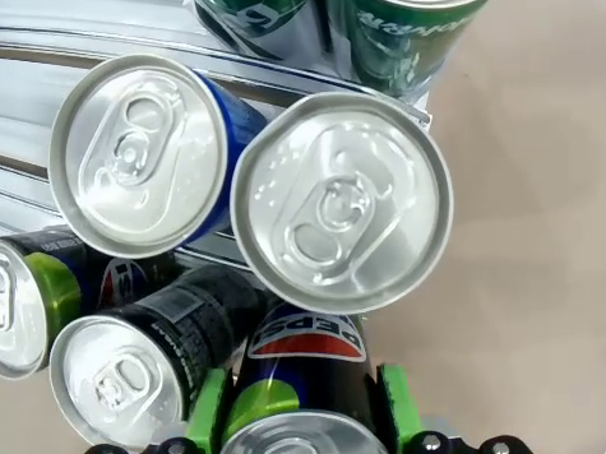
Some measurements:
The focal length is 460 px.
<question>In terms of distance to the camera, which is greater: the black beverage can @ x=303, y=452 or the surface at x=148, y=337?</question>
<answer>The surface at x=148, y=337 lies farther out.</answer>
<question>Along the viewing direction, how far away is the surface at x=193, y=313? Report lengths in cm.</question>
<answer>That's 16.3 cm.</answer>
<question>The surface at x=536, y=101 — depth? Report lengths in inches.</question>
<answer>I'd say 9.1 in.</answer>
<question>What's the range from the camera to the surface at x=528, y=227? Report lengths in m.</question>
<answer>Maybe 0.239 m.</answer>
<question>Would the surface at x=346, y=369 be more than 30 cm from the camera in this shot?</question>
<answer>No.</answer>
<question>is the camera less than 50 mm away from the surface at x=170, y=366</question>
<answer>No.</answer>
